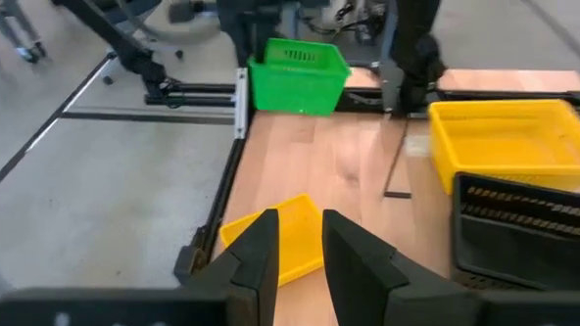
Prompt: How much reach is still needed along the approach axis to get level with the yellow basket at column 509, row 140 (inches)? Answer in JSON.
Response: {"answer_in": 12.4}

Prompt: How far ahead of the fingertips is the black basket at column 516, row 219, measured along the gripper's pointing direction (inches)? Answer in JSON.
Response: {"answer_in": 8.0}

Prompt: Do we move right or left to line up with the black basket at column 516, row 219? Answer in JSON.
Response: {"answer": "right"}

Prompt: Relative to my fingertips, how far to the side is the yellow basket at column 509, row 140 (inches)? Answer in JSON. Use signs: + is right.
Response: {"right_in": 12.3}

